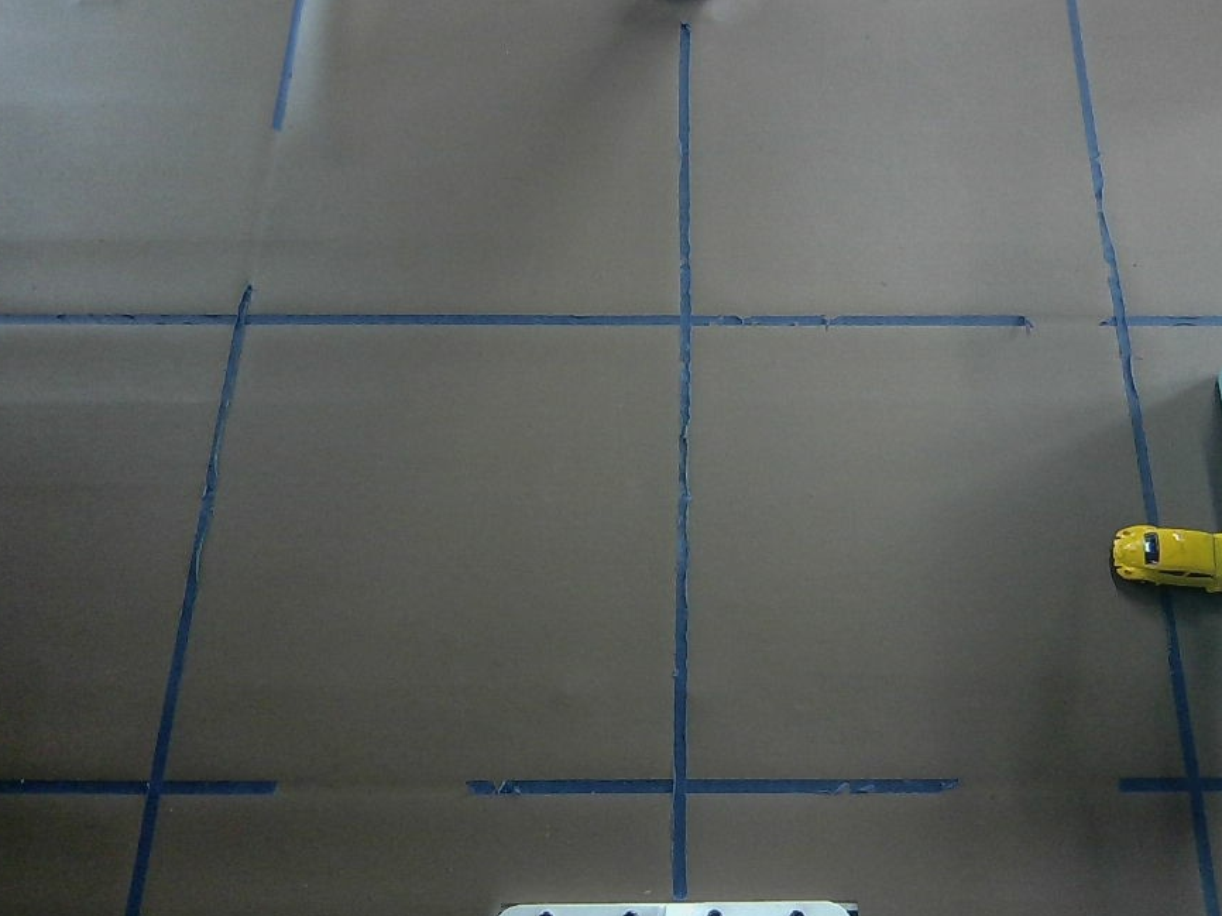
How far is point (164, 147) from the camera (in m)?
0.96
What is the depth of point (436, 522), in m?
0.83
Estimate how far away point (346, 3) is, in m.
1.02
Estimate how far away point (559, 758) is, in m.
0.76
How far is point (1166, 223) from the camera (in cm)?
93.8
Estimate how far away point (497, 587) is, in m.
0.81
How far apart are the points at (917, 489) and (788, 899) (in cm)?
34.1
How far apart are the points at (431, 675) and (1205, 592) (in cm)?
63.4
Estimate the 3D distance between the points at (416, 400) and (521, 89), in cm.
34.3
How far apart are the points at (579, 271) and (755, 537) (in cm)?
29.9
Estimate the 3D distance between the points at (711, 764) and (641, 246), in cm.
46.8
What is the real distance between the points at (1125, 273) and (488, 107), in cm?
63.5
